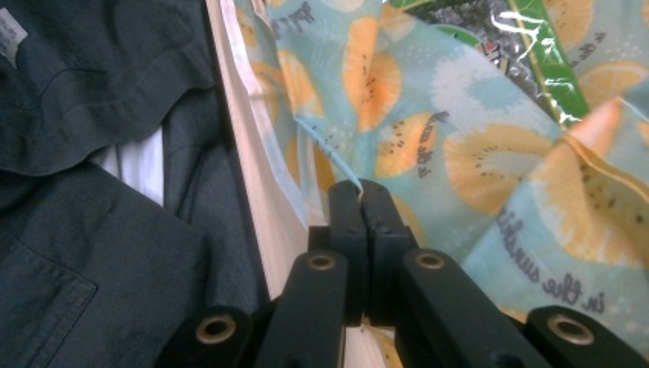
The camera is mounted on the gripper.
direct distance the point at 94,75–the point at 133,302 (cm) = 17.2
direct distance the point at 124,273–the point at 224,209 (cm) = 7.3
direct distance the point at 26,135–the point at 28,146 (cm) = 0.9
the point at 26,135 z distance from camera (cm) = 22.9
